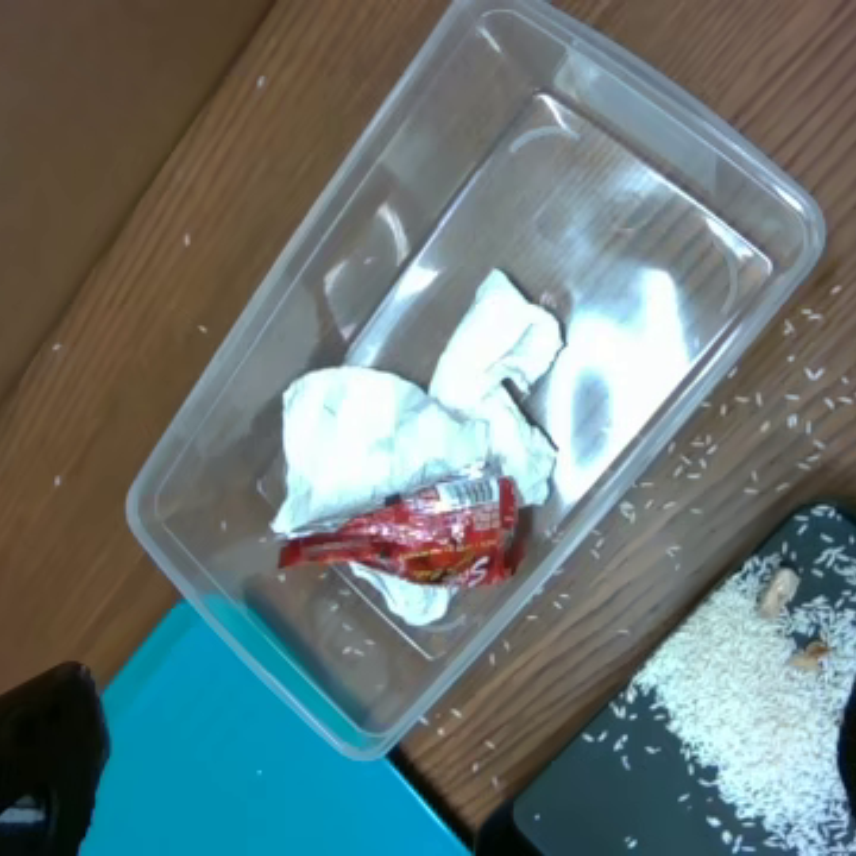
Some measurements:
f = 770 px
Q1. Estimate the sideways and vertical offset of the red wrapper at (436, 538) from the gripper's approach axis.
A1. 1.9 cm left and 15.6 cm down.

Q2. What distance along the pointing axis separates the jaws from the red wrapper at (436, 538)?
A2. 27.9 cm.

